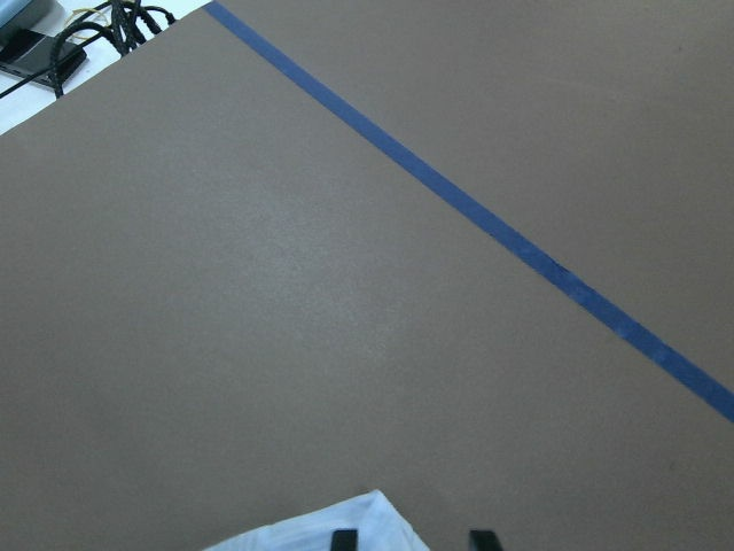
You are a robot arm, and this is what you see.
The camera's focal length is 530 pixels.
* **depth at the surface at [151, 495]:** 8.0 inches
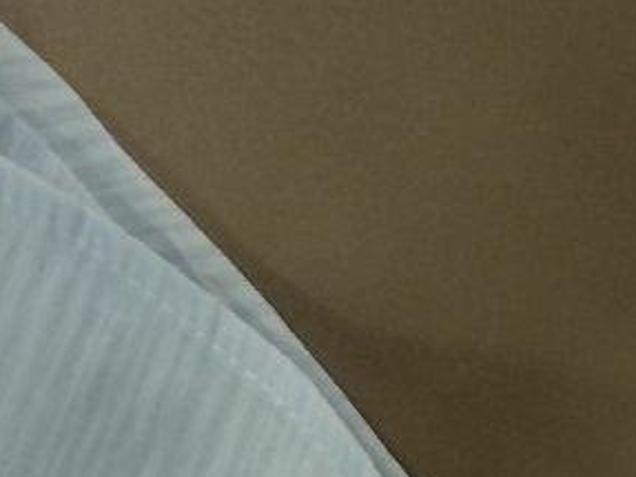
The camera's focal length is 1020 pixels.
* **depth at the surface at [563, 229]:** 7.1 inches
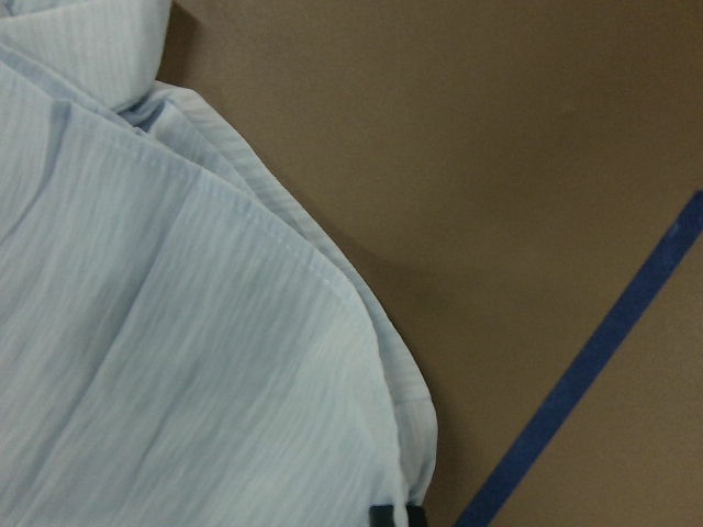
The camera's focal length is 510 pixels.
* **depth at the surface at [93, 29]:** 7.8 inches
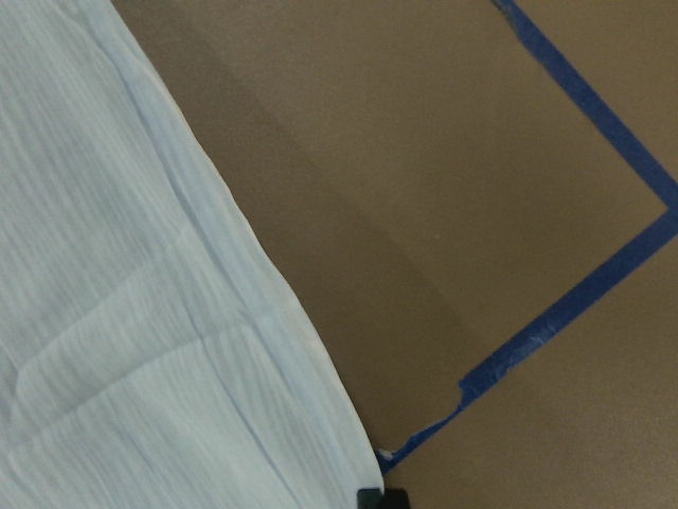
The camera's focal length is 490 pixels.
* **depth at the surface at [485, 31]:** 8.6 inches
